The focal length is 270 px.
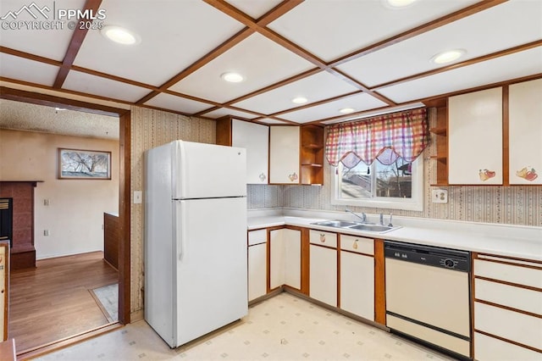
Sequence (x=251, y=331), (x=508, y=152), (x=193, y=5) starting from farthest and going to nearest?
(x=251, y=331) > (x=508, y=152) > (x=193, y=5)

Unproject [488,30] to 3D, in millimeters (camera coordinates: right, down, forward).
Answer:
(1121, -772, 1393)

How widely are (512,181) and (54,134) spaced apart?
6526 millimetres

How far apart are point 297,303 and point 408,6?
113 inches

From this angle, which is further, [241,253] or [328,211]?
[328,211]

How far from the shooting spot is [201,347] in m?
2.25

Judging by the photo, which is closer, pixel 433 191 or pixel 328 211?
pixel 433 191

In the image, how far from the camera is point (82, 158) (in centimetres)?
524

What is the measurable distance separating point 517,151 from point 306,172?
2.09m

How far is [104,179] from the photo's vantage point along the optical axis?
5.52 meters

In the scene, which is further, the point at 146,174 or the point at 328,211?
the point at 328,211

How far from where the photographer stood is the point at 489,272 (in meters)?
1.92

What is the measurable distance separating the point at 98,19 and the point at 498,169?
2840 mm

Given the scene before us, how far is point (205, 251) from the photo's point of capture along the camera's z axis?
92.3 inches

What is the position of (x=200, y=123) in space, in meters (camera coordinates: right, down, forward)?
(-0.85, -0.69, 3.25)

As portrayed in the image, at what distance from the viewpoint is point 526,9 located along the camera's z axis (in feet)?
4.03

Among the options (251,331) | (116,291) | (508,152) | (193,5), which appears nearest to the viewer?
(193,5)

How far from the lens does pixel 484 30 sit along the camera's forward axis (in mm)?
1386

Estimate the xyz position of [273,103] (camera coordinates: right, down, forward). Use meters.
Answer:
(0.03, -0.76, 2.67)

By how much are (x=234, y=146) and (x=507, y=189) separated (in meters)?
2.67

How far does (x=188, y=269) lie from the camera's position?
2.23 metres

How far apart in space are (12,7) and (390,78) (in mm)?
2199

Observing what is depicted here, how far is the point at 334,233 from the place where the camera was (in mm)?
2807
